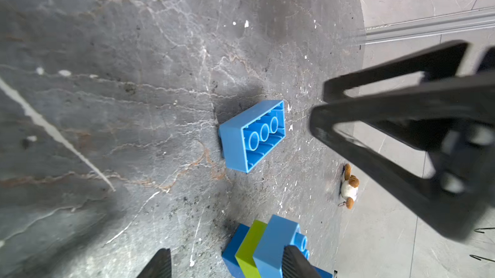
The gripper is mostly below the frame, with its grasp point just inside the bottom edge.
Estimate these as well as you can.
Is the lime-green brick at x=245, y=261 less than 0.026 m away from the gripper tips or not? no
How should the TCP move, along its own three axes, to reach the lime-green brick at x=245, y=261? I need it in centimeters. 1 to the right, 5 down, 4 forward
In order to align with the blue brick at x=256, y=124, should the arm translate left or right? right
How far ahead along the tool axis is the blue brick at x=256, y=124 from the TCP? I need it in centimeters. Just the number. 9
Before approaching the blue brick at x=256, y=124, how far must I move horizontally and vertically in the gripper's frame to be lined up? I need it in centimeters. 2 to the right, 3 up
